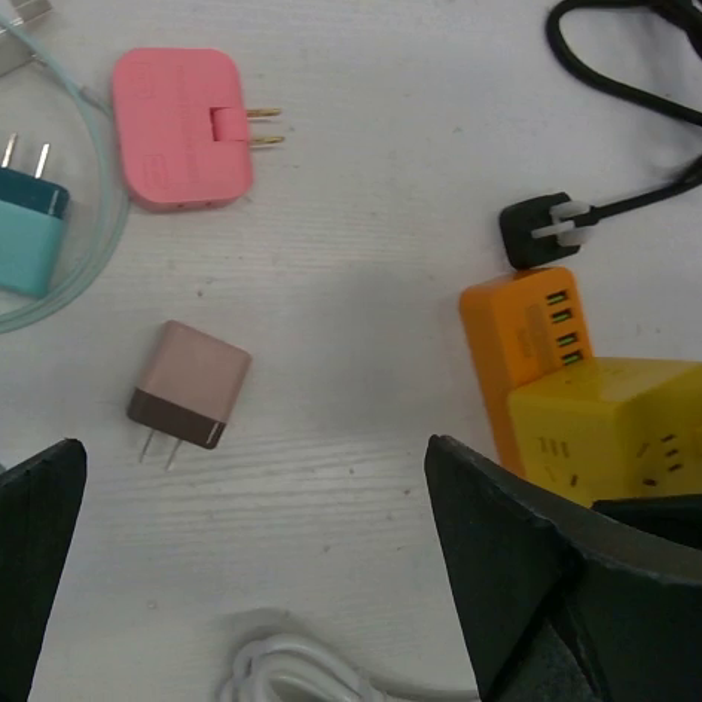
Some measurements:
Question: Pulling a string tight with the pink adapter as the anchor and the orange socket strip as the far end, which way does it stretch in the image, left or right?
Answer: right

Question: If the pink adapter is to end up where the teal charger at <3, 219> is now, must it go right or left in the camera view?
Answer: left

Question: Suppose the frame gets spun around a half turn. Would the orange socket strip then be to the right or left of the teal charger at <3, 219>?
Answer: left

